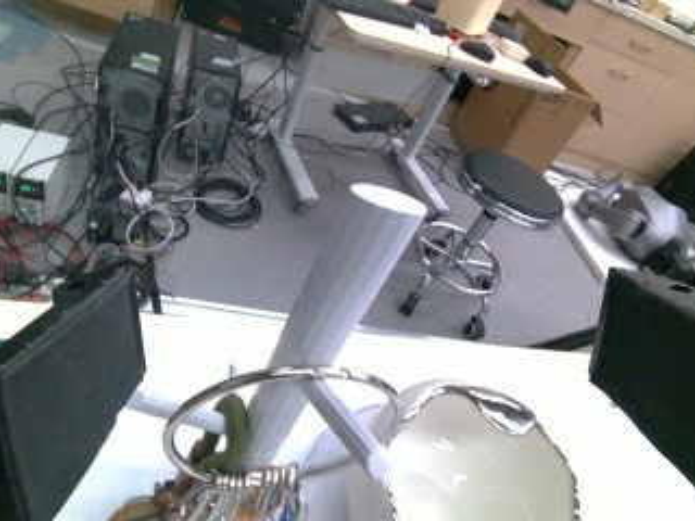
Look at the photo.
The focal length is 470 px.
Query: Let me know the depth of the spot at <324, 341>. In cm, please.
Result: 14.2 centimeters
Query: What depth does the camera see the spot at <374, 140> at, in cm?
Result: 225.6 centimeters
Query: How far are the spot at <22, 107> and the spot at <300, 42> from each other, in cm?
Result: 151.6 centimeters
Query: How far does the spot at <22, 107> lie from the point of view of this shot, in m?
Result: 1.499 meters
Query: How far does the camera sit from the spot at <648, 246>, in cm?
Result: 219.2 centimeters
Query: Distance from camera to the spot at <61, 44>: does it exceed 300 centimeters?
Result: no
